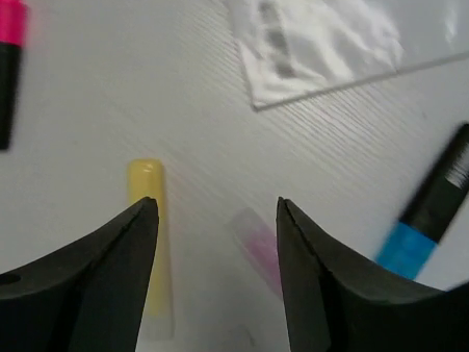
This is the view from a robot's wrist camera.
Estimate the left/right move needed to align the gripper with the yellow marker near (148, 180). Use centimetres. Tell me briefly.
From here, 4.9 cm to the left.
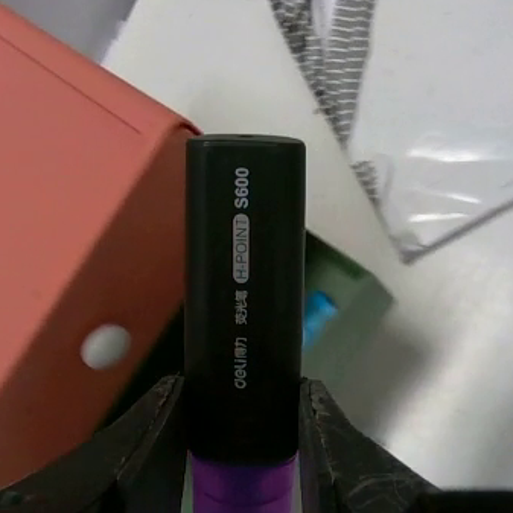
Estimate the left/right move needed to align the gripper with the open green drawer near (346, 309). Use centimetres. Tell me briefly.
From here, 3.9 cm to the right.
